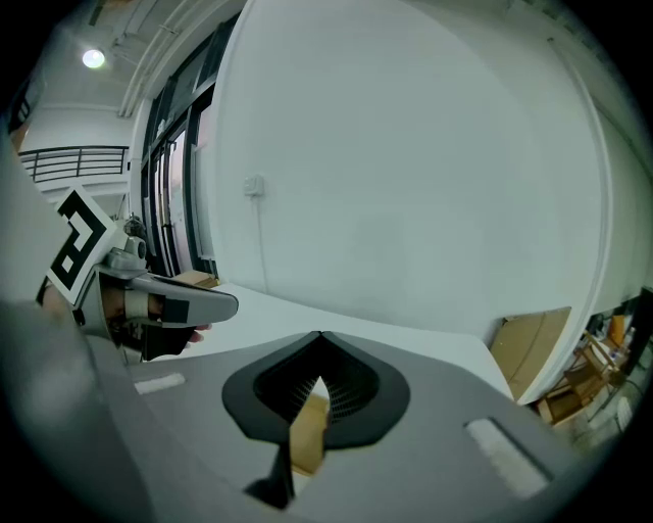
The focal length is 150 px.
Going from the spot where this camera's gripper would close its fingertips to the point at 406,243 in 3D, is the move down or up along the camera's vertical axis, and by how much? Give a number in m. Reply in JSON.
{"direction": "up", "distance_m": 0.101}

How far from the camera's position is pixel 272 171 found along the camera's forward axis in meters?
0.563

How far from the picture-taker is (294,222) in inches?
23.03

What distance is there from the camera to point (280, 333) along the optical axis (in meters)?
0.428

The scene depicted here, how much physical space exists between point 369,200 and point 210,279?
3.078 feet

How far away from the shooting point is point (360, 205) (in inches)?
19.08

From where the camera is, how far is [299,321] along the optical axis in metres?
0.484

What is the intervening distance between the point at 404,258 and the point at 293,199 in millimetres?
454

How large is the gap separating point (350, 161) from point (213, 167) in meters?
0.721

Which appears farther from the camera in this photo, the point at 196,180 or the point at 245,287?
the point at 196,180

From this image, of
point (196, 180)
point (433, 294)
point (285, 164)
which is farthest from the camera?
point (196, 180)

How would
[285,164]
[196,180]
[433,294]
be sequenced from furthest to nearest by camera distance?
1. [196,180]
2. [285,164]
3. [433,294]

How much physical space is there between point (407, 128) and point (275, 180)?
0.510 metres

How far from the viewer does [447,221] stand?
1.309 ft

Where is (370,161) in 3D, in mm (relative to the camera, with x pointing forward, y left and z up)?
(436, -147, 309)

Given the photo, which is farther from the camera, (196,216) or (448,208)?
(196,216)

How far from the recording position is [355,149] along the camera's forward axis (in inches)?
17.34

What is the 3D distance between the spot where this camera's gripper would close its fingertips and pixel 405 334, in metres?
0.392

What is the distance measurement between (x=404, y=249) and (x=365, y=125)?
43.3cm

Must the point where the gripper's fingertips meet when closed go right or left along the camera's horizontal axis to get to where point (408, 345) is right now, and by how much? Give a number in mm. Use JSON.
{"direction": "right", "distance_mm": 220}

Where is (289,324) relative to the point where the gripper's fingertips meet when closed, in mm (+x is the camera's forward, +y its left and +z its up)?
(363, 109, -159)

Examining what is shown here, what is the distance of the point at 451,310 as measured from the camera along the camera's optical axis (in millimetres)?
448

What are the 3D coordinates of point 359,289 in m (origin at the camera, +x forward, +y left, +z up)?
(0.555, -0.128, -0.114)

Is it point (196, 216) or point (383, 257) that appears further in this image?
point (196, 216)

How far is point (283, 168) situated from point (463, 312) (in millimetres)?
872

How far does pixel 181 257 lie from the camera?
1726mm

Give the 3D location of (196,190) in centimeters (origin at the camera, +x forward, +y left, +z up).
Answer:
(127.6, 136.3, 72.2)
